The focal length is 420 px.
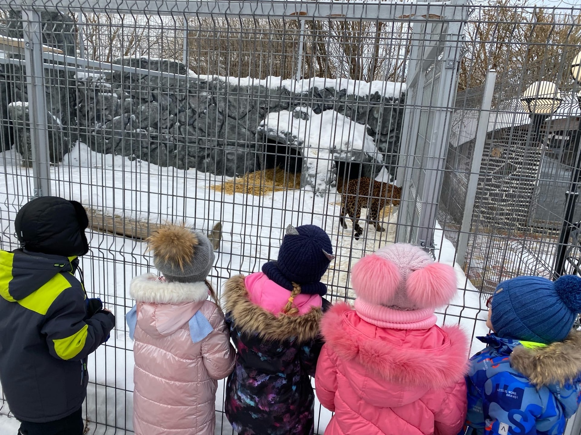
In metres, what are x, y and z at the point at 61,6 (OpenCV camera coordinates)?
(-1.13, -1.04, 2.07)

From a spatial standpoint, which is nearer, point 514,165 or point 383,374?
point 383,374

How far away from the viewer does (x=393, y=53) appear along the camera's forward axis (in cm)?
219

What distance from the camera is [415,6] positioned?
211 cm

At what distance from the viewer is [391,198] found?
1832mm

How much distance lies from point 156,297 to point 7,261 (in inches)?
20.8

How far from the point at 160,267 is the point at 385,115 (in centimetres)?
673

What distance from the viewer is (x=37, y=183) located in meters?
2.44

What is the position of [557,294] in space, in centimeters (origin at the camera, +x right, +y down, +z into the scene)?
(78, 23, 123)

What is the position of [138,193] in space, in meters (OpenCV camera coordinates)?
(-1.77, -0.28, 4.90)

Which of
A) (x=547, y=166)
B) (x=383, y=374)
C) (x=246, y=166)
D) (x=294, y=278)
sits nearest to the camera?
(x=383, y=374)

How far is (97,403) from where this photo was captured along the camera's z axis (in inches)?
89.1

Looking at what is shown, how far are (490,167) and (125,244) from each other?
3860 millimetres

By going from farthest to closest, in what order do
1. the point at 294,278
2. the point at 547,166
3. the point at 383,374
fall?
1. the point at 547,166
2. the point at 294,278
3. the point at 383,374

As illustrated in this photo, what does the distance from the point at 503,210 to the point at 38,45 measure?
3692 millimetres

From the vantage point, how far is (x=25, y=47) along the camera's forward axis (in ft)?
7.63

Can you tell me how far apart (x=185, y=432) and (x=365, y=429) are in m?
0.73

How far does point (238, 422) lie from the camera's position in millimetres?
1617

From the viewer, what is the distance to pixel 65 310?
1.53m

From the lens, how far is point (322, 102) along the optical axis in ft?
5.65

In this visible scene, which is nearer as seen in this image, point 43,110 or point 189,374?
point 189,374

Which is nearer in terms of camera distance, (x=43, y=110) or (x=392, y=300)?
(x=392, y=300)

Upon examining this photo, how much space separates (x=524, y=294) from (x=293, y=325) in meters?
0.72
